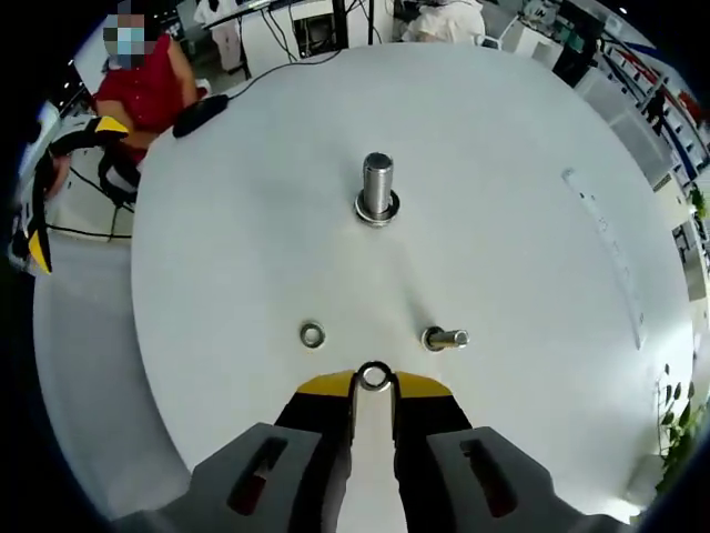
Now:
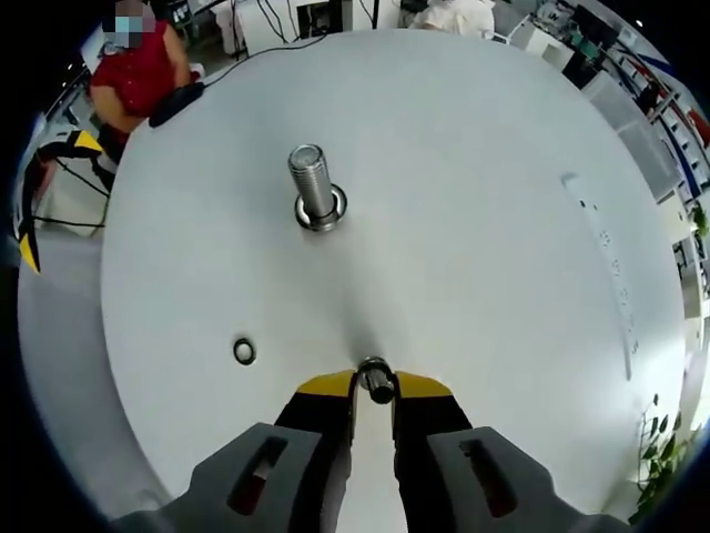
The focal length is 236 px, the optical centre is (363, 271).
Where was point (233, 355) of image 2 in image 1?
[299, 340]
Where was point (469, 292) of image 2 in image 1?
[498, 271]
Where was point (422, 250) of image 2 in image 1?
[458, 239]
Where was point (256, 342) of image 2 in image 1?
[324, 327]
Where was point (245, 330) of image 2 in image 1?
[311, 316]
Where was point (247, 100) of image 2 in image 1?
[278, 112]
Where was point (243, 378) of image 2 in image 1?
[310, 363]
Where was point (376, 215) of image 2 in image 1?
[418, 212]
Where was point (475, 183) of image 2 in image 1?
[491, 183]
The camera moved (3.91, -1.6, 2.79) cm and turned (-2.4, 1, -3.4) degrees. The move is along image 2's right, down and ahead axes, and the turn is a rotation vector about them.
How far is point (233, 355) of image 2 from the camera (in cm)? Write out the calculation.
In image 1: (299, 340)
Lens distortion: too large to triangulate
Depth ≈ 14.3 cm
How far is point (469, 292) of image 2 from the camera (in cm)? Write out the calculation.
In image 1: (498, 271)
Lens distortion: too large to triangulate
Depth ≈ 15.8 cm
